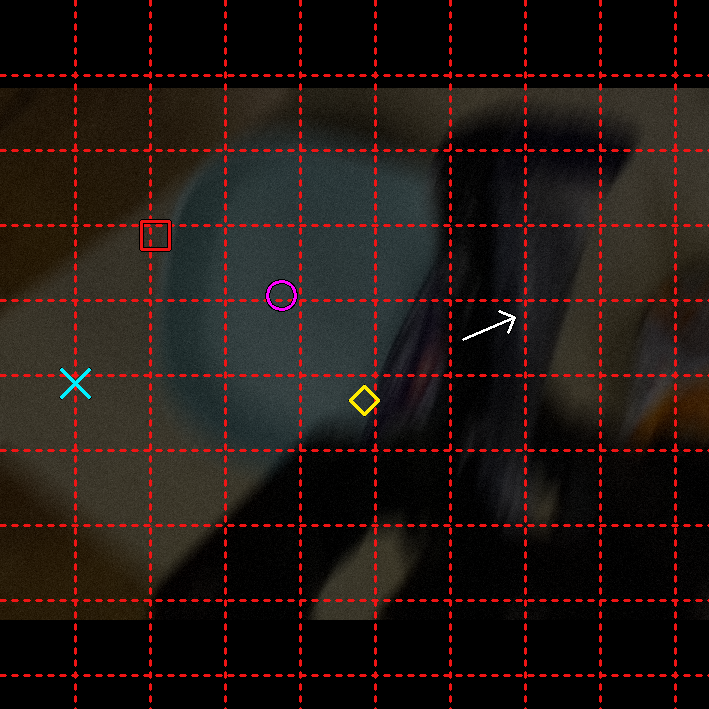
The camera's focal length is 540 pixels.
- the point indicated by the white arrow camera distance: 12 centimeters
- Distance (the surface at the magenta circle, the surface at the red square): 7 centimeters
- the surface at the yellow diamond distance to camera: 32 centimeters
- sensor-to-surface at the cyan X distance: 34 centimeters
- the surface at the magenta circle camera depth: 29 centimeters
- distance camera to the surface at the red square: 29 centimeters
